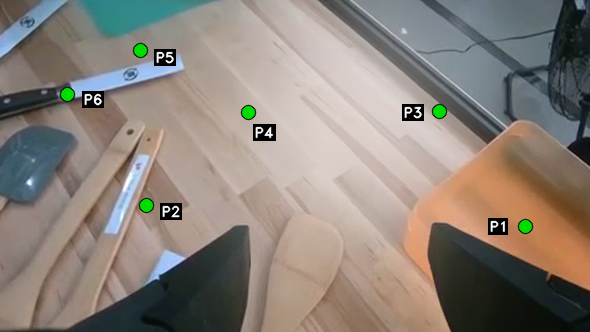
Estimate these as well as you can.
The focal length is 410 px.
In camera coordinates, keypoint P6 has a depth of 455 mm.
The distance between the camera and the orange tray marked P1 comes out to 417 mm.
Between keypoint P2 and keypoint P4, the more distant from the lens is keypoint P4.
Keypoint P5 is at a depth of 513 mm.
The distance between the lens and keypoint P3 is 496 mm.
